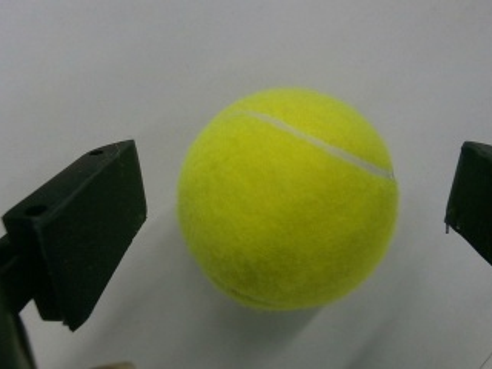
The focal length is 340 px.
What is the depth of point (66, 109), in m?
0.131
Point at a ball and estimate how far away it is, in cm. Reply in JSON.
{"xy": [288, 199], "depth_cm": 7.2}
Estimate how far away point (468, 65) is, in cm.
16.1
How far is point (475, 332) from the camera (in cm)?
13.6
